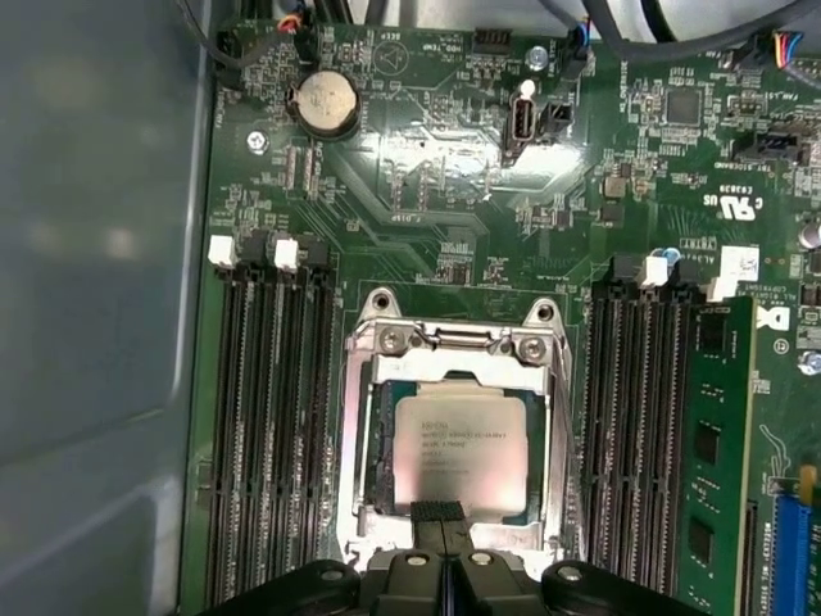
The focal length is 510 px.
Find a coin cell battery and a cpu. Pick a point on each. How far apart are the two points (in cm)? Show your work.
Coin cell battery: at (322, 99), depth ~ 17.0 cm
Cpu: at (458, 443), depth ~ 15.6 cm
Offset across the image ~ 12.0 cm
Depth offset = 17.0 - 15.6 = 1.4 cm
Total distance = sqrt(offset across the image**2 + depth offset**2) = sqrt(12.0**2 + 1.4**2) = 12.1 cm
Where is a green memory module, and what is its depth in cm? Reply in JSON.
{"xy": [713, 448], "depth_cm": 15.1}
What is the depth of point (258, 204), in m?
0.175
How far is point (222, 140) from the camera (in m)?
0.175
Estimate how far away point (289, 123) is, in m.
0.176
